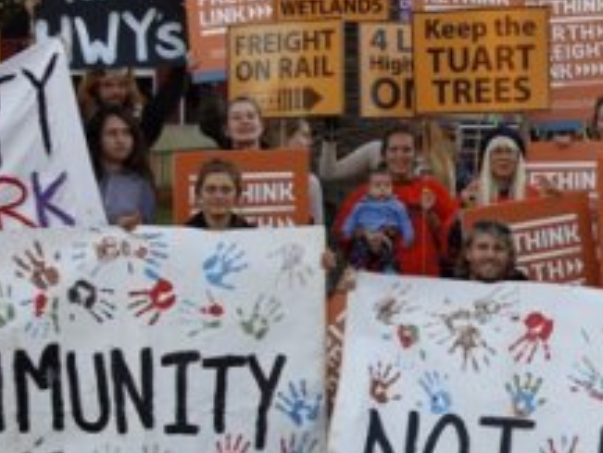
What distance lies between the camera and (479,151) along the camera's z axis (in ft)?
50.9

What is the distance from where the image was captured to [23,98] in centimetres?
994

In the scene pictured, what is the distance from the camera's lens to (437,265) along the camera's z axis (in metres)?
10.8

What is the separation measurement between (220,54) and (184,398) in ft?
14.4

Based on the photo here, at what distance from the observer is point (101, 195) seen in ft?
34.6

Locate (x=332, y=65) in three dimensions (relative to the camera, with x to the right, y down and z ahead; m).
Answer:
(0.17, -0.89, 12.33)

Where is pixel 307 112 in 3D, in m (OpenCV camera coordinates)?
(0.03, -0.63, 12.35)

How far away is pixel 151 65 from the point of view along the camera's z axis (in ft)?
44.6

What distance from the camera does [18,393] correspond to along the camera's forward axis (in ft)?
30.7

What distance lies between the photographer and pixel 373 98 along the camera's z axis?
12.5 m

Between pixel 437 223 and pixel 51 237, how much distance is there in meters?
2.21

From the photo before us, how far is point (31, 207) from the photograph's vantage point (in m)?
9.87

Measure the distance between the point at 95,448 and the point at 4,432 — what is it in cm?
38

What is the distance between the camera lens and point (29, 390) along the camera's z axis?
30.7ft

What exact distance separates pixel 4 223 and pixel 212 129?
401 centimetres

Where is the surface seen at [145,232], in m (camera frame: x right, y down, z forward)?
(-0.64, 0.02, 9.45)

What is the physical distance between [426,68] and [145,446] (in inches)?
137

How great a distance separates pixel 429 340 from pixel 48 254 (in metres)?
1.67
